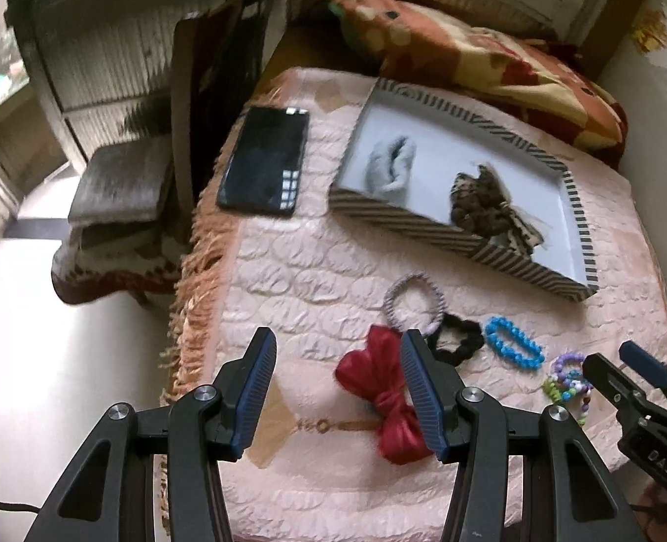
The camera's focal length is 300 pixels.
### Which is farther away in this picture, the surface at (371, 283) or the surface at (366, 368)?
the surface at (371, 283)

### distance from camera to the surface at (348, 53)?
about 45.7 centimeters

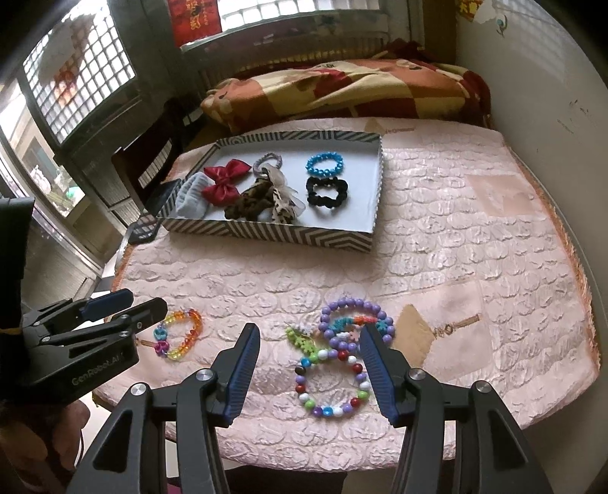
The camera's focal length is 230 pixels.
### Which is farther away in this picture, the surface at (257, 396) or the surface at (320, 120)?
the surface at (320, 120)

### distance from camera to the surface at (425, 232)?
about 26.3 centimeters

